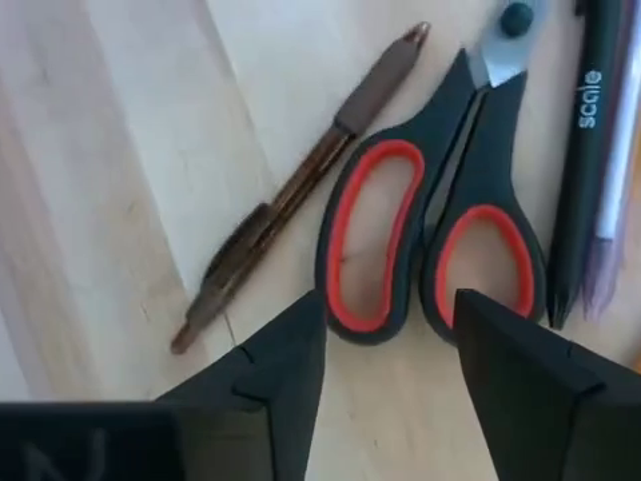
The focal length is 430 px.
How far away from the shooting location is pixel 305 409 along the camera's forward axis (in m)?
0.080

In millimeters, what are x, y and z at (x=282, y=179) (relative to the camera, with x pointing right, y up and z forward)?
(-13, 21, 151)

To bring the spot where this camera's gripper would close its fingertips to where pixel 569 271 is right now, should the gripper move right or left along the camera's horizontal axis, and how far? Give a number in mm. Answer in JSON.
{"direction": "right", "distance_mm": 54}

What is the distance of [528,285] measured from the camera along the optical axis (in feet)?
0.408

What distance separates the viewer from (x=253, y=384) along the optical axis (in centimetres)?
6.2

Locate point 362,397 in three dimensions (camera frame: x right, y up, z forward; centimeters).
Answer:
(1.4, -5.1, 14.1)

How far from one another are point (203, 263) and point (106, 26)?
99 millimetres

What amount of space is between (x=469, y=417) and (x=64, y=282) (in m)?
0.151

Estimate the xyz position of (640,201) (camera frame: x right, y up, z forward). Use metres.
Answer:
(0.099, 0.012, 0.125)

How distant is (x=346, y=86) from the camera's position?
148 mm

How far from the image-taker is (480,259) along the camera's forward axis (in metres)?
0.135

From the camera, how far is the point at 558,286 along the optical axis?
124 mm

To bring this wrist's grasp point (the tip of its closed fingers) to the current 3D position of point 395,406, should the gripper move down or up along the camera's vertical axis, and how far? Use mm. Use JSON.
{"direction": "down", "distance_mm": 35}

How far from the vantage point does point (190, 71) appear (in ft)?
0.531

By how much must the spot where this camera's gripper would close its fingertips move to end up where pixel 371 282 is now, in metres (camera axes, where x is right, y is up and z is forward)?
(-0.003, 0.005, 0.034)

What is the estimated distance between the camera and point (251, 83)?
6.15 inches

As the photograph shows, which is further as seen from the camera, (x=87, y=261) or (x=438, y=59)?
(x=87, y=261)

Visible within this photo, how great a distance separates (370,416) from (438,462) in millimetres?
26

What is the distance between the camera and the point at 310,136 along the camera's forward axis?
0.150 m

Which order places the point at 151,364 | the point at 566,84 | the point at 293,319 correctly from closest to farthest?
the point at 293,319 → the point at 566,84 → the point at 151,364

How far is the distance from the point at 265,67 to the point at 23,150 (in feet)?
0.328

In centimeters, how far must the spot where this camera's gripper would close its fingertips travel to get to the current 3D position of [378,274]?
3.5

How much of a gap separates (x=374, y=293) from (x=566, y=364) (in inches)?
3.12

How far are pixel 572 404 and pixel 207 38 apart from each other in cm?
16.0

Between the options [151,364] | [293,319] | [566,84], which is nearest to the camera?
[293,319]

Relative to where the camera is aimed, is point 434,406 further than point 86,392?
No
